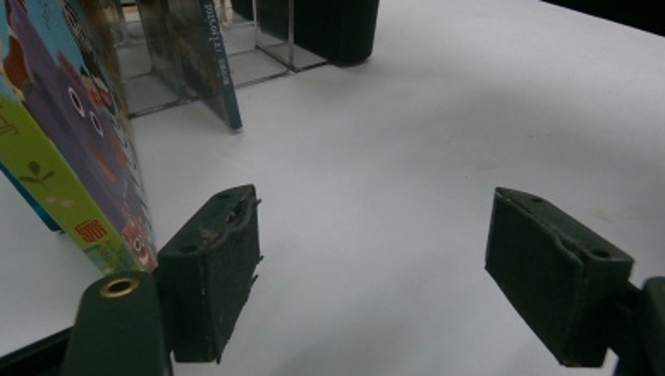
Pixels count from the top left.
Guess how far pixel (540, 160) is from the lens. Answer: 21.8 cm.
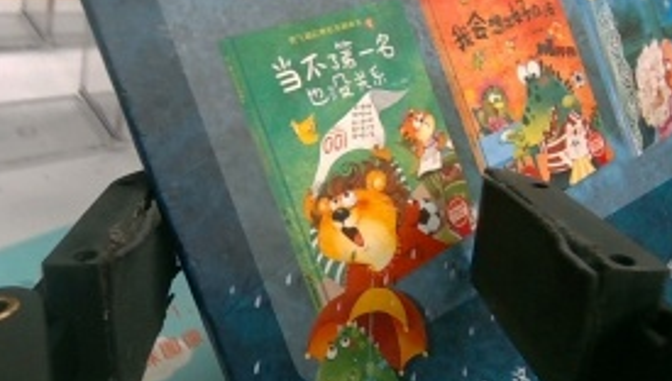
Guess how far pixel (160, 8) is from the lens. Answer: 9.5 cm.
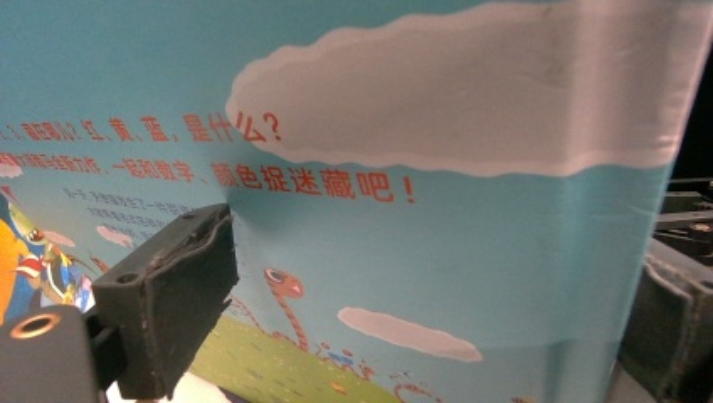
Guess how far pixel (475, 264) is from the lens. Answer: 7.0 cm.
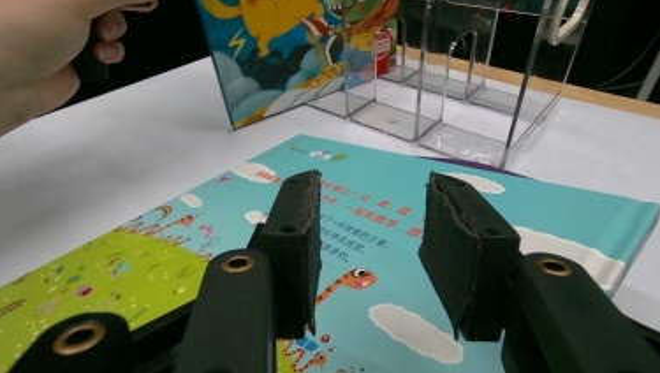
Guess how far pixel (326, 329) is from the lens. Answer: 14.7 cm.
